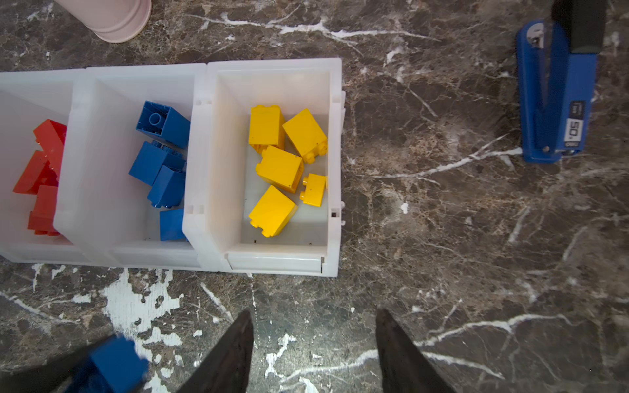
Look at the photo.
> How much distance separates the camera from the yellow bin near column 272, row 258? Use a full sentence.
The range from the camera to the yellow bin near column 272, row 258 is 20.9 centimetres.
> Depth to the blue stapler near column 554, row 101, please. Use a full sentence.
In camera coordinates, the blue stapler near column 554, row 101 has a depth of 21.3 centimetres.
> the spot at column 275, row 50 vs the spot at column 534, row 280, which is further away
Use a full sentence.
Ranking the spot at column 275, row 50 and the spot at column 534, row 280 by depth, the farther comes out as the spot at column 275, row 50.
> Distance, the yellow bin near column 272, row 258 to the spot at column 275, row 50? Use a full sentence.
The Euclidean distance from the yellow bin near column 272, row 258 to the spot at column 275, row 50 measures 24.1 centimetres.
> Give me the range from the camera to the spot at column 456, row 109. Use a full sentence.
The spot at column 456, row 109 is at a depth of 25.4 centimetres.
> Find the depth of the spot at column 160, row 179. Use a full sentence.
Looking through the camera, the spot at column 160, row 179 is about 23.6 centimetres away.
